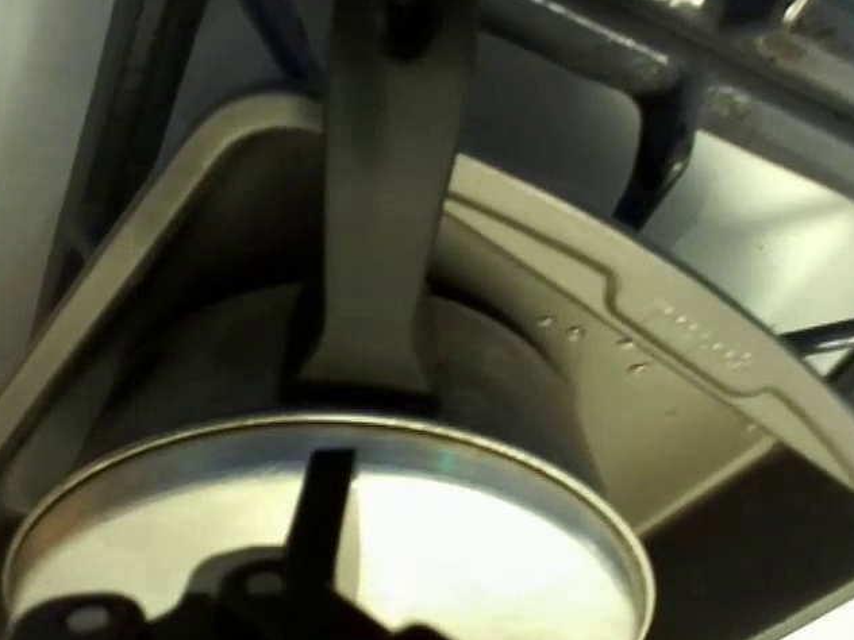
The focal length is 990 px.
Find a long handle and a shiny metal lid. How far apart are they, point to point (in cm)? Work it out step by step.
Long handle: at (392, 176), depth: about 16.4 cm
Shiny metal lid: at (504, 555), depth: about 21.6 cm
Offset in the image plane: about 7.6 cm
Depth offset = 21.6 - 16.4 = 5.2 cm
Distance = sqrt(offset in the image plane^2 + depth offset^2) = sqrt(7.6^2 + 5.2^2) = 9.2 cm
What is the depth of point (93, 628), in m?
0.103
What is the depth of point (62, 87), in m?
0.251
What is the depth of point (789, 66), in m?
0.244
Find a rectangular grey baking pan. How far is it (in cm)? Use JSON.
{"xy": [710, 326], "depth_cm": 20.7}
